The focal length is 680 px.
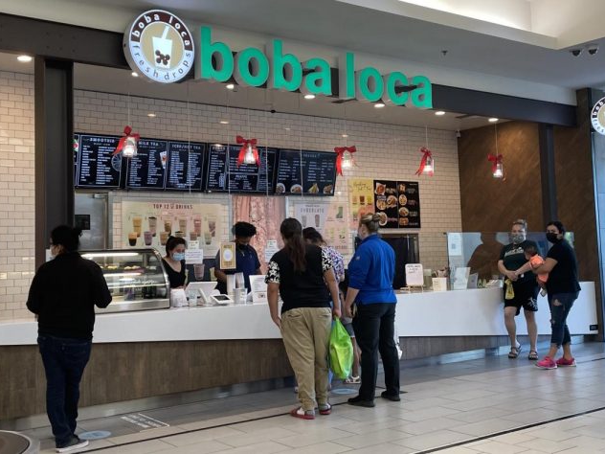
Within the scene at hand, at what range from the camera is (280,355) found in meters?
6.60

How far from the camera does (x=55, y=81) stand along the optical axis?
5.83 meters

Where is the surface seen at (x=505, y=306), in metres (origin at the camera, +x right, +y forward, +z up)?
(2.48, 8.45, -0.98)

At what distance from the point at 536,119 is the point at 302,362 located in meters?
6.04

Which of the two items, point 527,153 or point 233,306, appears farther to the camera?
point 527,153

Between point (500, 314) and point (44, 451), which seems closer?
point (44, 451)

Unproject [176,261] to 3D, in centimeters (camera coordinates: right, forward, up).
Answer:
(-134, 712, -36)

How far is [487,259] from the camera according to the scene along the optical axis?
8639mm

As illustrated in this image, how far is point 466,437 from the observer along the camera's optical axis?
486cm

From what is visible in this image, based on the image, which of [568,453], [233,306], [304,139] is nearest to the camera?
[568,453]

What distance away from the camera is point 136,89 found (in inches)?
321

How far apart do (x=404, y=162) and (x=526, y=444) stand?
23.5ft

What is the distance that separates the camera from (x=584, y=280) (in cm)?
1008

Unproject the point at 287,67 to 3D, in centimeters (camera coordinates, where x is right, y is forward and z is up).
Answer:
(-16, 704, 166)

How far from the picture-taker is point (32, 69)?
288 inches

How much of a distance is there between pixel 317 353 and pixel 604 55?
5556 millimetres

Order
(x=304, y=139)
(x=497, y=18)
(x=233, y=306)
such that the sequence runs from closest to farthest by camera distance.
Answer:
(x=233, y=306) < (x=497, y=18) < (x=304, y=139)

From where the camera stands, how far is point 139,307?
5.79 meters

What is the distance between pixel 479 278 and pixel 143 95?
15.7 feet

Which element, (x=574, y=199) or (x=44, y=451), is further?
(x=574, y=199)

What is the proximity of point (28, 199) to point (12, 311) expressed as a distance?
4.14 feet

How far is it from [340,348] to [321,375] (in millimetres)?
289

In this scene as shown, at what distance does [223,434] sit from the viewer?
4.99 m
